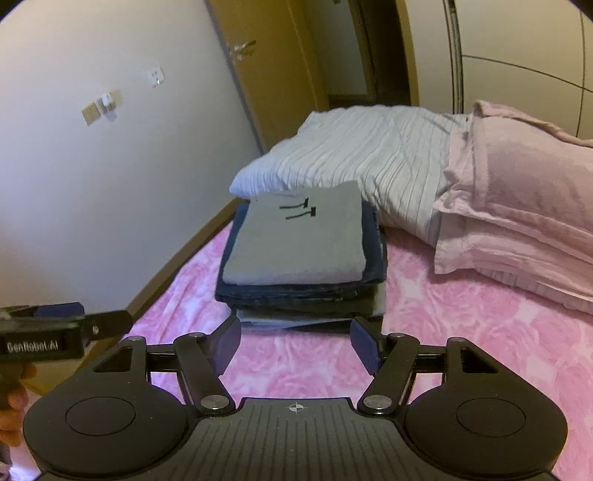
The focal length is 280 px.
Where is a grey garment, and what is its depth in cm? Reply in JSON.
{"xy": [281, 246], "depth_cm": 46.4}
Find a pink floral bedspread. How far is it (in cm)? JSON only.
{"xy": [472, 313], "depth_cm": 44.9}
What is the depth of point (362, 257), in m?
0.397
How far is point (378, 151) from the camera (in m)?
0.685
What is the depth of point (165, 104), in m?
1.144
